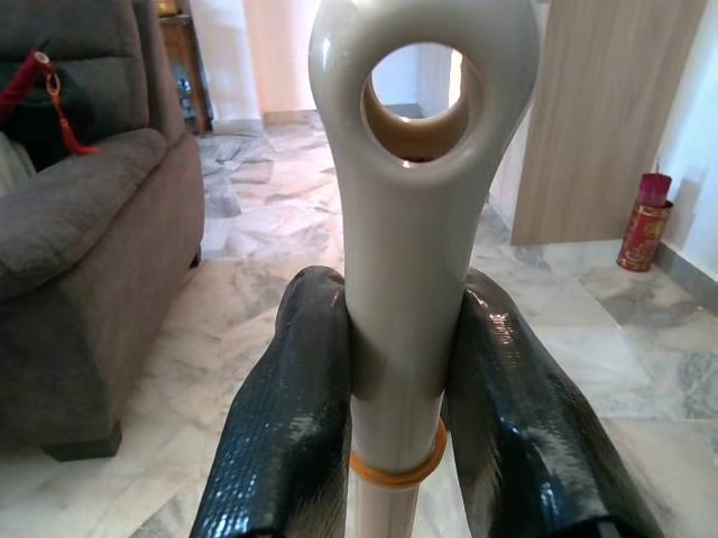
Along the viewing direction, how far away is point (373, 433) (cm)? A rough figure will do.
Roughly 10 cm
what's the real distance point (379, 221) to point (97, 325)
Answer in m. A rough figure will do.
Roughly 0.92 m
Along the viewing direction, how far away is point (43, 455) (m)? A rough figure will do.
Roughly 0.97 m
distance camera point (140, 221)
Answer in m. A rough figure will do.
Roughly 0.98 m
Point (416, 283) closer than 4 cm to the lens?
No
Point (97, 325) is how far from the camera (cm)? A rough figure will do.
Roughly 84 cm
